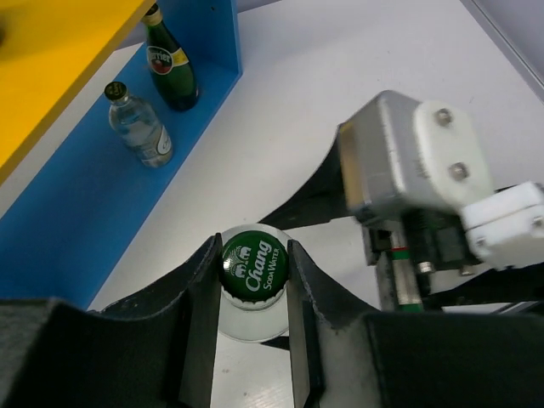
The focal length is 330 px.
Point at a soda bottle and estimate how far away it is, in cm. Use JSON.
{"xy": [133, 118], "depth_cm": 44.0}
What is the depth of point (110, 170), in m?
0.555
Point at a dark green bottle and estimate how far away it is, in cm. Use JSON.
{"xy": [172, 74], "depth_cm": 50.3}
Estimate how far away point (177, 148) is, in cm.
56.9
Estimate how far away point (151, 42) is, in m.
0.459
